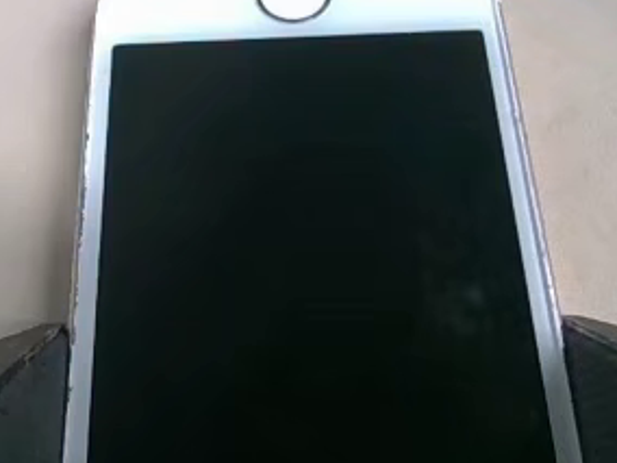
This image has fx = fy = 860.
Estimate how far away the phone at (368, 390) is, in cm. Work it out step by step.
True span ≈ 5.5 cm
Opposite edges: (70, 390), (568, 390)
Apparent span = 568 − 70 = 498 px
Distance from the camera = focal length × true span ÷ apparent span = 860 × 5.5 ÷ 498 = 9.5 cm
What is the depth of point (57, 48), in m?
0.13
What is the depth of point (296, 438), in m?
0.09
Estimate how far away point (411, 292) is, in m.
0.10
